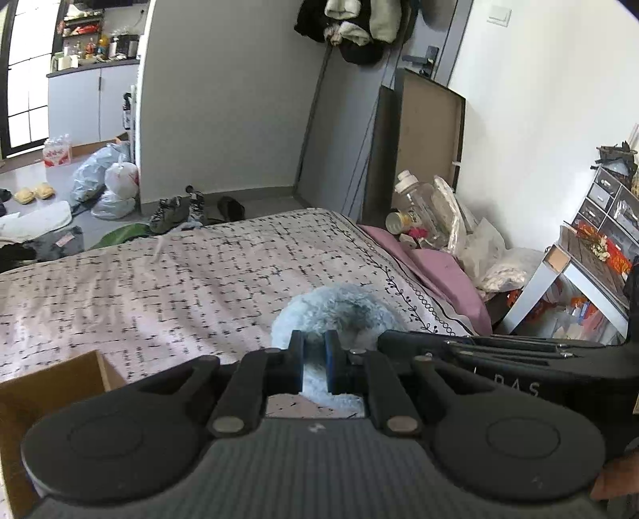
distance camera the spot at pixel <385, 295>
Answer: 54.2 centimeters
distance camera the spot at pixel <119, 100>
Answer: 172.5 centimeters
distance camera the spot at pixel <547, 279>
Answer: 41.9 centimeters
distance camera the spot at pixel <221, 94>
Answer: 121.2 centimeters
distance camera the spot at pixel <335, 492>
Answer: 4.1 centimeters
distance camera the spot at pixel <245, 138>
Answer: 145.3 centimeters
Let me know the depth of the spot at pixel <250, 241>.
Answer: 58.6 centimeters
